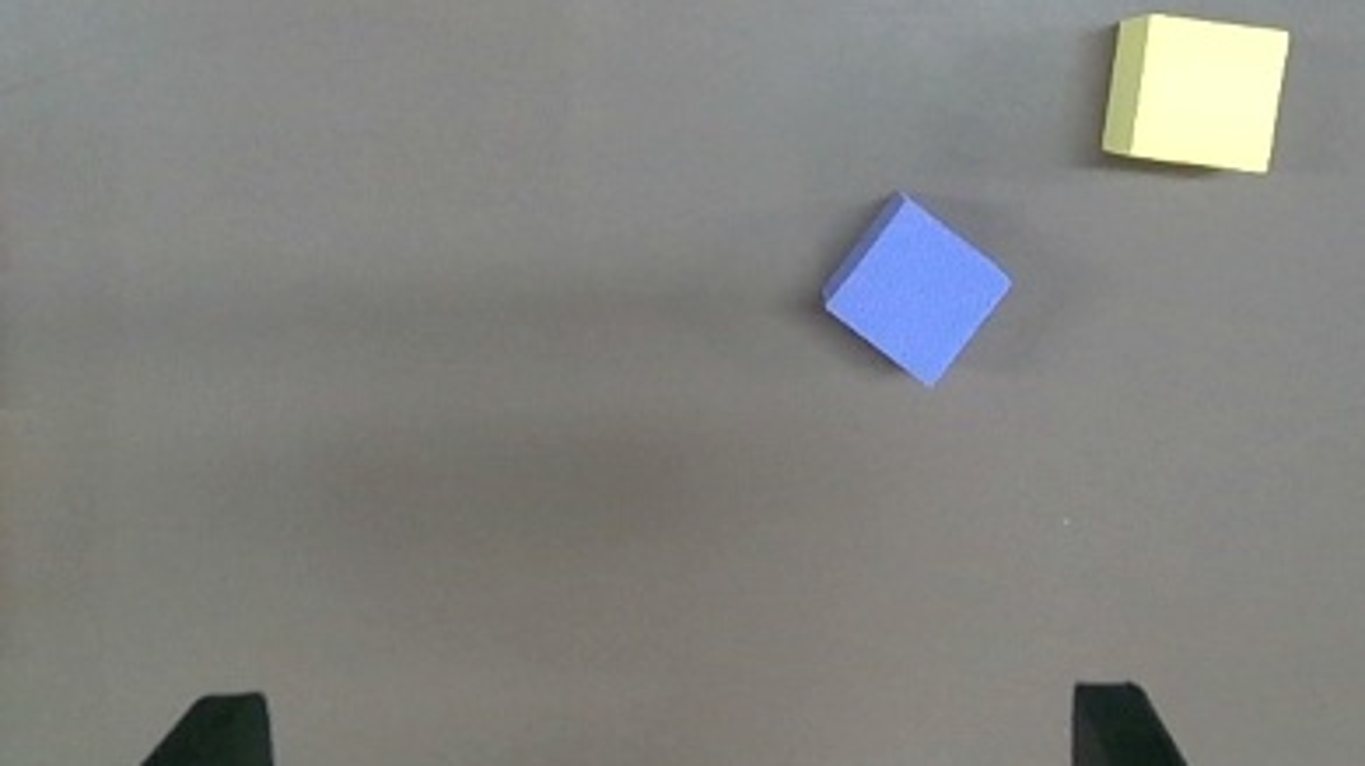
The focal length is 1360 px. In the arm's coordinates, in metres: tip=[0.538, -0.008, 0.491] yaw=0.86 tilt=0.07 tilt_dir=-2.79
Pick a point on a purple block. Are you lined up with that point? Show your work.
Purple block: at (915, 285)
Where the gripper would land: (791, 255)
Error right in the image ~ 0.056 m
Error up in the image ~ -0.007 m
Image right, in the arm's axes = (cos(yaw), sin(yaw)) = (cos(0.86), sin(0.86)) = (0.652, 0.758)
Image up, in the arm's axes = (-sin(yaw), cos(yaw)) = (-0.758, 0.652)
Move = error right * image right + error up * image up = 0.056 * (0.652, 0.758) + (-0.007) * (-0.758, 0.652) = (0.042, 0.038) m
Target = tip + move = (0.538, -0.008) + (0.042, 0.038) = (0.580, 0.030) m
Length of the move = sqrt(0.042**2 + 0.038**2) = 0.057 m
Lined up (within 0.02 m)? 0.057 >= 0.02, so no
